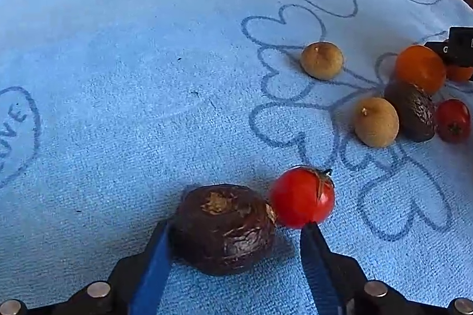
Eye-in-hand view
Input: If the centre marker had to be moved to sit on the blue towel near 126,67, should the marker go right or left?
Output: left
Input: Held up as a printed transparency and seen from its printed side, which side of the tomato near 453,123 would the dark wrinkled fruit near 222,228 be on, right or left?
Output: left
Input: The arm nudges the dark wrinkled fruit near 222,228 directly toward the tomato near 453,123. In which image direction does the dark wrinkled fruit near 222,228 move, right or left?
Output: right
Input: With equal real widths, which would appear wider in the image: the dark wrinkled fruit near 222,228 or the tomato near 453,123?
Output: the dark wrinkled fruit
